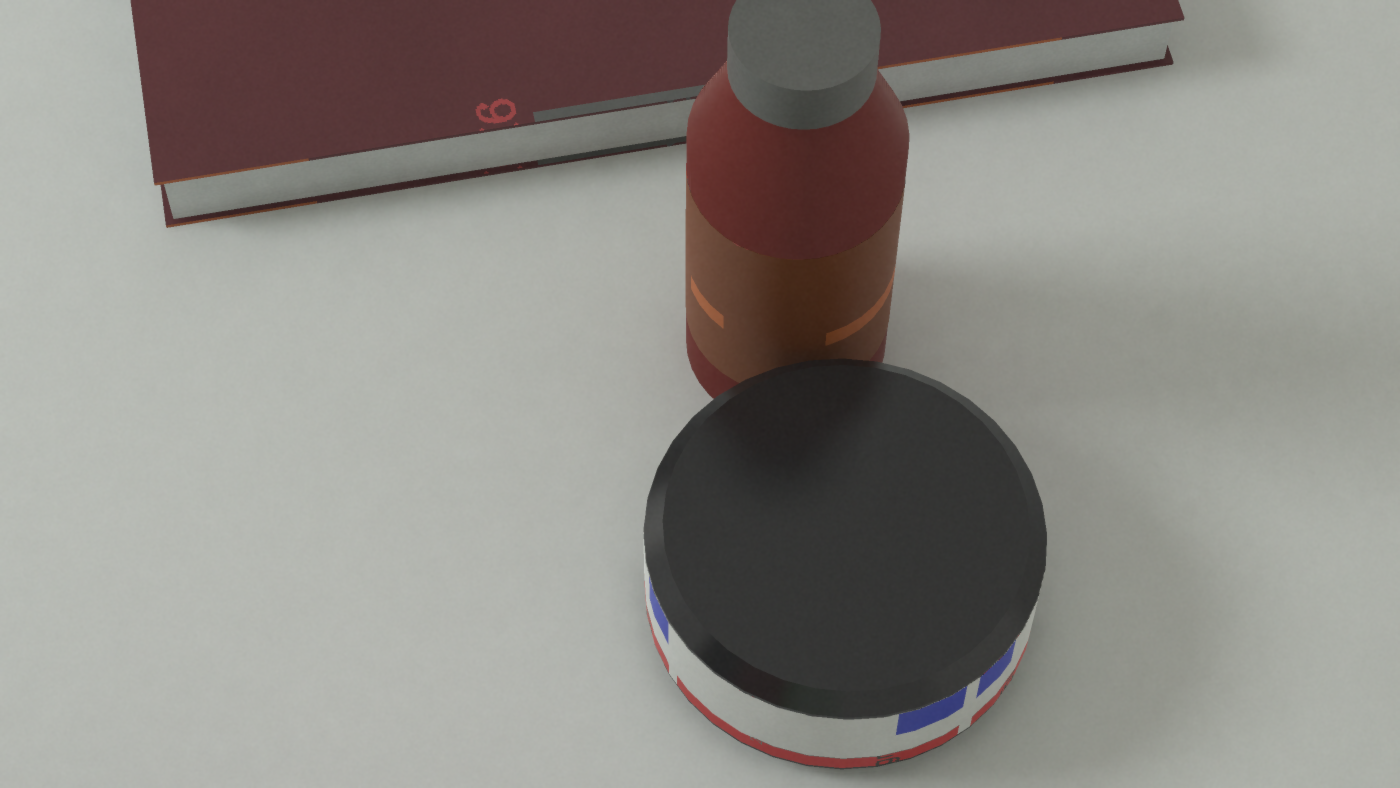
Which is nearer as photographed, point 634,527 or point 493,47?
point 634,527

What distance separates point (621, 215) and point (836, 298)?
0.090m

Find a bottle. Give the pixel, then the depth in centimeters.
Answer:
[792, 193], 58.0 centimeters

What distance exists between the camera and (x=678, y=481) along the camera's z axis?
1.998 feet

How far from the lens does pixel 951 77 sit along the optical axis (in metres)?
0.696

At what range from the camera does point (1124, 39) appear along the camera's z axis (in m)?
0.697

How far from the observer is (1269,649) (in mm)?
629

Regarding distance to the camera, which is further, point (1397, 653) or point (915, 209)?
point (915, 209)

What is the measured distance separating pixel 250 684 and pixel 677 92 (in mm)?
172

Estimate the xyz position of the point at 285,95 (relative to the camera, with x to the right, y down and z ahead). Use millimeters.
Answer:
(-97, -70, 679)

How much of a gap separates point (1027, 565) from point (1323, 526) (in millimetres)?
84

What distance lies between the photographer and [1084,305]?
0.673 metres

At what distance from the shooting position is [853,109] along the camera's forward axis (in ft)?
1.869

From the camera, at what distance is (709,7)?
692mm

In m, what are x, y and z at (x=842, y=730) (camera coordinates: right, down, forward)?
(0.029, 0.069, 0.592)

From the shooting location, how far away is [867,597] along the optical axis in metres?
0.596

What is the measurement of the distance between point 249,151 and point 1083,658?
0.224 metres

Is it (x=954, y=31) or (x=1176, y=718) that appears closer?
(x=1176, y=718)
